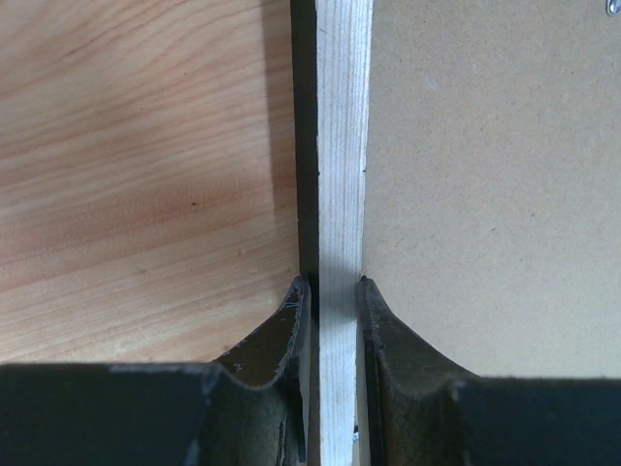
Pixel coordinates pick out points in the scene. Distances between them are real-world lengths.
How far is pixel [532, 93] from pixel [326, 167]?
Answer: 88 mm
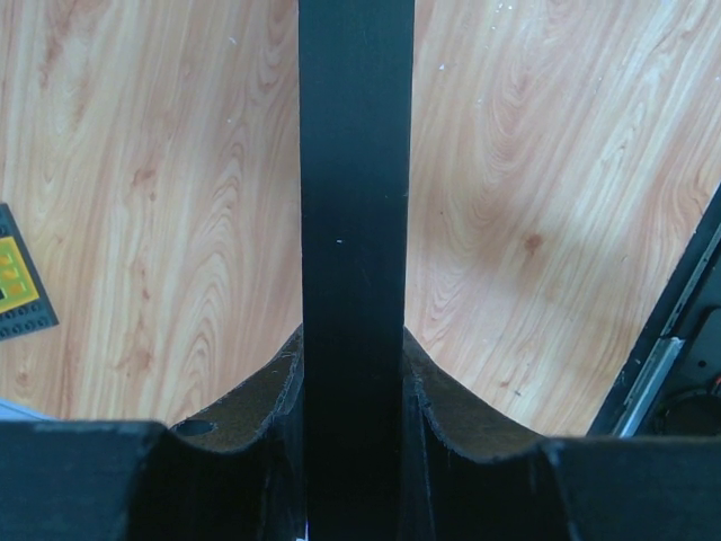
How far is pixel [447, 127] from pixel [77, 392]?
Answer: 460 mm
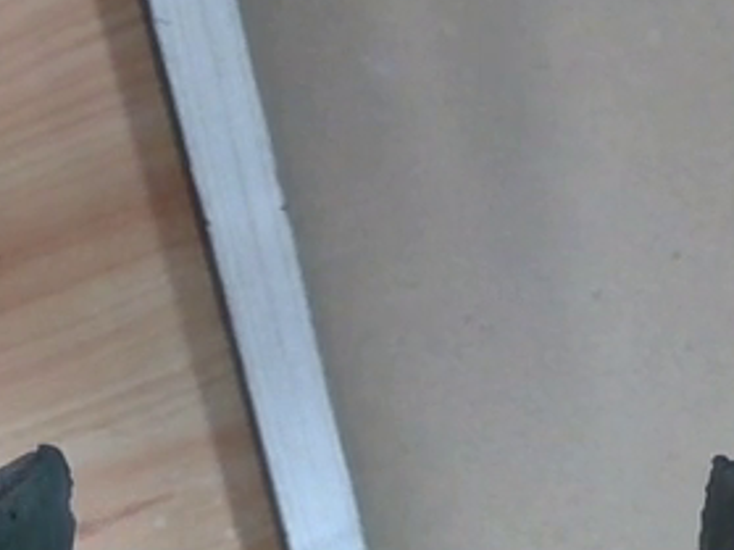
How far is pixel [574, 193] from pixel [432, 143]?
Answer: 35 mm
